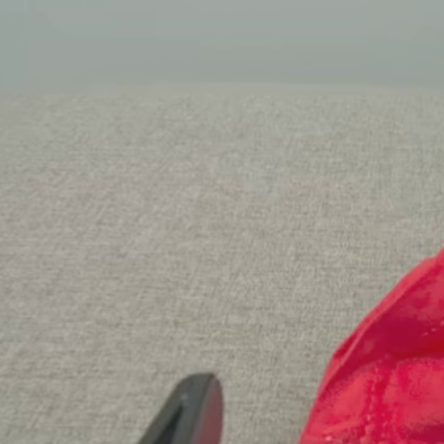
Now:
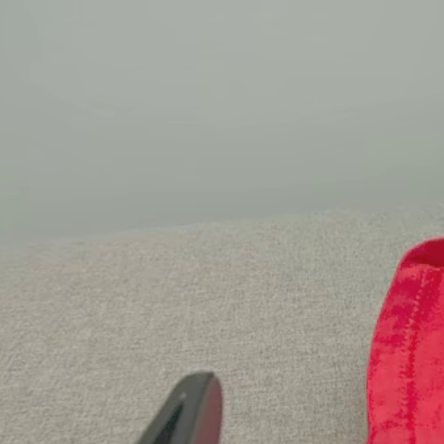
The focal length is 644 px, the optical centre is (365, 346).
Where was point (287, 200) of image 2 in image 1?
[405, 79]
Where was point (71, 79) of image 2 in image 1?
out of view
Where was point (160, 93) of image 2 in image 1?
out of view
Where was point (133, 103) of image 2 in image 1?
out of view
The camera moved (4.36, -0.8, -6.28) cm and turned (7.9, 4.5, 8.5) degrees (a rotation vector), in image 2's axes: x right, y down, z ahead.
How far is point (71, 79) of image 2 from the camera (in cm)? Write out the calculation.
Same point in image 1: out of view, so can't triangulate
Depth ≈ 61.4 cm
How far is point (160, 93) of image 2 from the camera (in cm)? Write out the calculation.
Same point in image 1: out of view, so can't triangulate
Depth ≈ 63.0 cm
